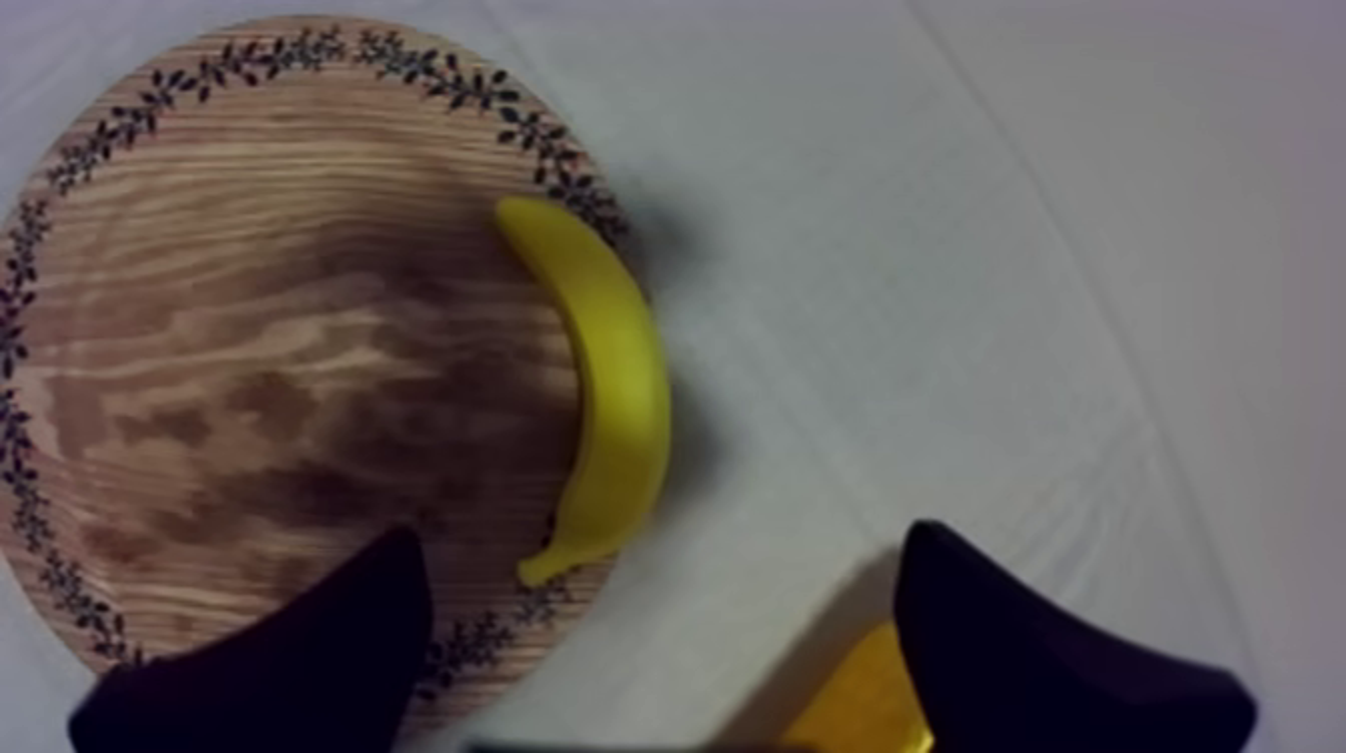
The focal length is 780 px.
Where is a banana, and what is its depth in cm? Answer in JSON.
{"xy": [609, 495], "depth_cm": 28.1}
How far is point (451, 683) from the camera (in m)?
0.28
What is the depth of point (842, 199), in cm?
36.0
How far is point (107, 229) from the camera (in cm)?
25.3
